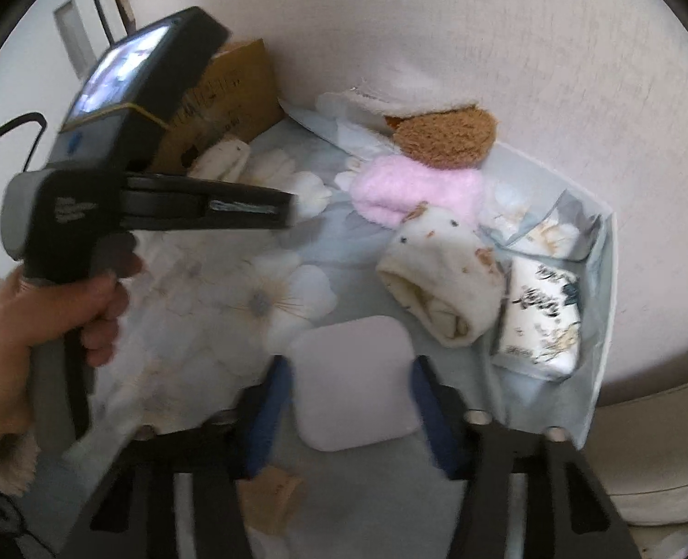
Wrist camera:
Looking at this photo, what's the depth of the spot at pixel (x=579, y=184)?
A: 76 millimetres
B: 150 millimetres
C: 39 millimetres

B

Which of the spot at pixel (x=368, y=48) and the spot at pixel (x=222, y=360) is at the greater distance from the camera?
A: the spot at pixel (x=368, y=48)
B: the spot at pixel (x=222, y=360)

A

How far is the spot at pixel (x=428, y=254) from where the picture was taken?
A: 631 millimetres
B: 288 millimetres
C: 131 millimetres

C

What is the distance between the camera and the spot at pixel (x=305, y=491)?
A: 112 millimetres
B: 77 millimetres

A

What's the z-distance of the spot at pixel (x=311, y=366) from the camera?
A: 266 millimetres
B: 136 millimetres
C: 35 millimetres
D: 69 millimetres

B

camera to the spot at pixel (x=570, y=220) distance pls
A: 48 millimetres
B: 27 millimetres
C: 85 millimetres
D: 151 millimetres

D

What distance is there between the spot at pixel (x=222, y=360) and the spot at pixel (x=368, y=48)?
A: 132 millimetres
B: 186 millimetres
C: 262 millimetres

C

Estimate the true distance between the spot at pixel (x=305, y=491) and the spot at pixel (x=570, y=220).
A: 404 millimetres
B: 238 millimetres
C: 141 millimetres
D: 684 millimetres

B

